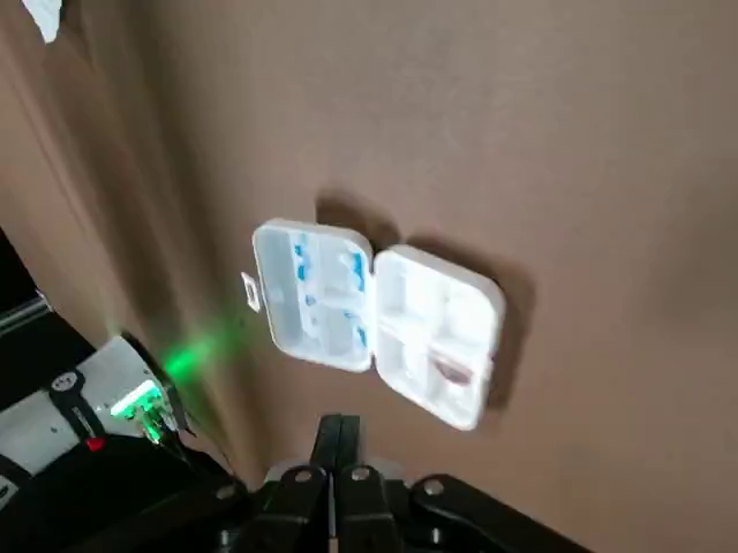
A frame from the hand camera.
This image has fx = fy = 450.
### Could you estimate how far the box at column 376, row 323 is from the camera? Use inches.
Approx. 11in.

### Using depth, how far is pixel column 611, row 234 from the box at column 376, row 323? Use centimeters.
Approx. 14cm.

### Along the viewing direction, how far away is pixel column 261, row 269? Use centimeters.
Approx. 30cm.

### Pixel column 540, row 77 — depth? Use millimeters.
Approx. 167mm.

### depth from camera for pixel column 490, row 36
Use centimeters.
Approx. 17cm.

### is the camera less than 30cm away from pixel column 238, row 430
No.

